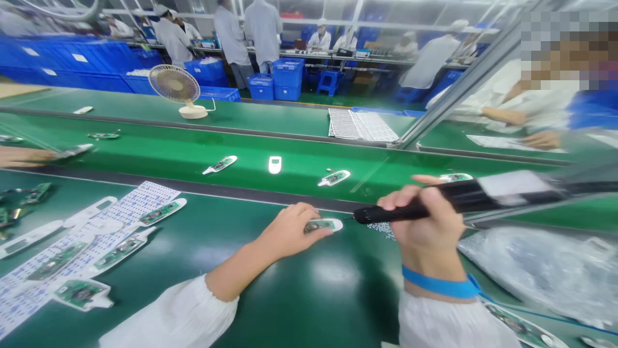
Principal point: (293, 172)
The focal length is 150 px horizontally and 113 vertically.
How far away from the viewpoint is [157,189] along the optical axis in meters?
0.389

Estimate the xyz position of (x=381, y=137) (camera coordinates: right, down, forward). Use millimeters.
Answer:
(356, -186, 606)

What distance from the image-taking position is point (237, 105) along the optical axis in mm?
1915

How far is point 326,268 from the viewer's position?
567 millimetres

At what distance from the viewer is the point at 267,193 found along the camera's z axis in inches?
15.38

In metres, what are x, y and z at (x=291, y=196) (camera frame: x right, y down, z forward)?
(-0.005, 0.085, 0.393)

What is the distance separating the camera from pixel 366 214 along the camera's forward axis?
0.797 feet

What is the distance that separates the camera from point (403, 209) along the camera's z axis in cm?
20.1

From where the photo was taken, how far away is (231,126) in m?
0.730

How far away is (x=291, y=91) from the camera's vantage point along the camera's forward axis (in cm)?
276.7

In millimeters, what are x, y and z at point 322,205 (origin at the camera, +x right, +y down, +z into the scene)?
(78, 120, 405)

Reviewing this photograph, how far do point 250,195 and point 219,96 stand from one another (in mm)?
2123

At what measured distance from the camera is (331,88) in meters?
3.076

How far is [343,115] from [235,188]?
671 mm

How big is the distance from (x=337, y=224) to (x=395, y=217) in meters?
0.136

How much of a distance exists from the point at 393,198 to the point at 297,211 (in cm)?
16.3
